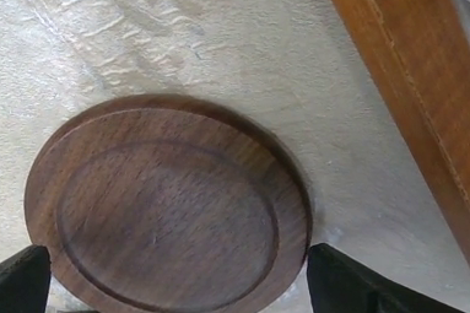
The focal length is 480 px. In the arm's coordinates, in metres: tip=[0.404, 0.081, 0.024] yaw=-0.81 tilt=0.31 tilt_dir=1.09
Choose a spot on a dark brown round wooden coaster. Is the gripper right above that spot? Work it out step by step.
Dark brown round wooden coaster: pixel (168, 212)
Going straight down, the gripper lands at: (178, 244)
Offset right in the picture ≈ -0.003 m
Offset up in the picture ≈ 0.013 m
Picture right, in the arm's axes = (cos(yaw), sin(yaw)) = (cos(-0.81), sin(-0.81)) = (0.689, -0.724)
Picture up, in the arm's axes = (-sin(yaw), cos(yaw)) = (0.724, 0.689)
Move = offset right × picture right + offset up × picture up = -0.003 × (0.689, -0.724) + 0.013 × (0.724, 0.689) = (0.007, 0.011) m
Goal = tip + move = (0.404, 0.081) + (0.007, 0.011) = (0.411, 0.092) m
Distance to move = √(0.007² + 0.011²) = 0.013 m
Lined up (within 0.02 m)? 0.013 < 0.02, so yes
